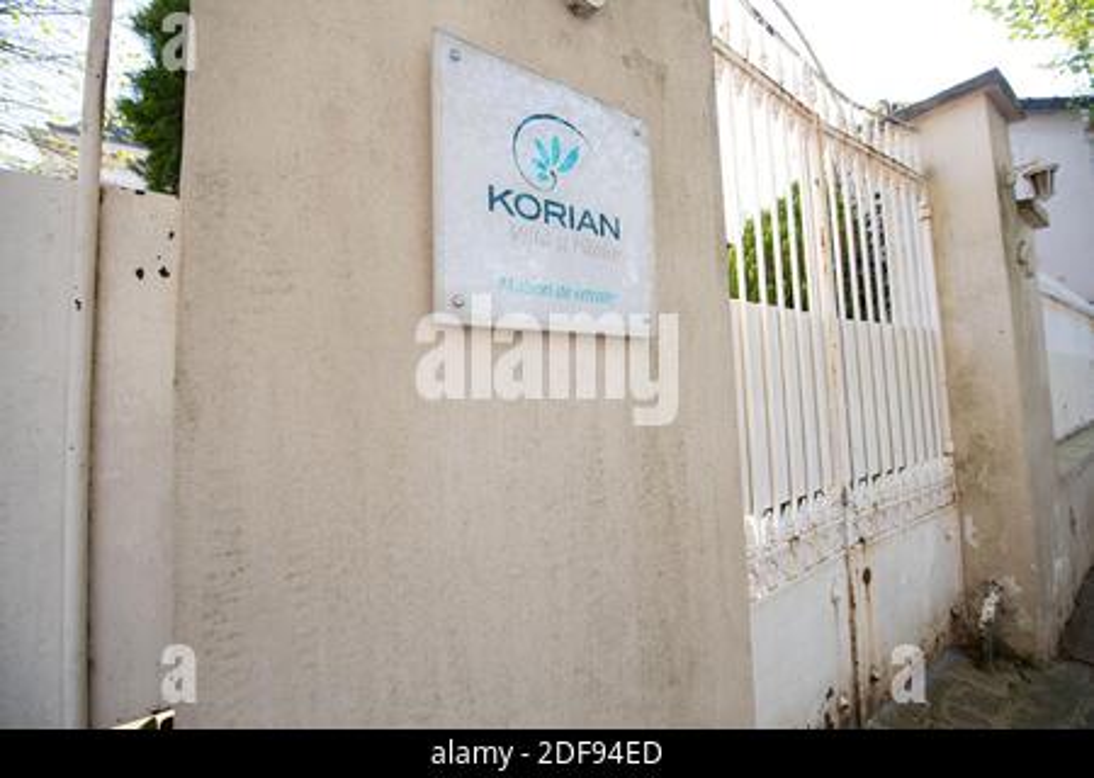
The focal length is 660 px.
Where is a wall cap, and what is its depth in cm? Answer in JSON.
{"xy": [971, 88], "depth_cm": 262.1}
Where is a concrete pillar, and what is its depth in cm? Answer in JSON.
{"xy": [993, 361], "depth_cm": 260.4}
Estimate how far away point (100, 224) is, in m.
1.038
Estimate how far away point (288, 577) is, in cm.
94.6
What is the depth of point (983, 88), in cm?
260.0
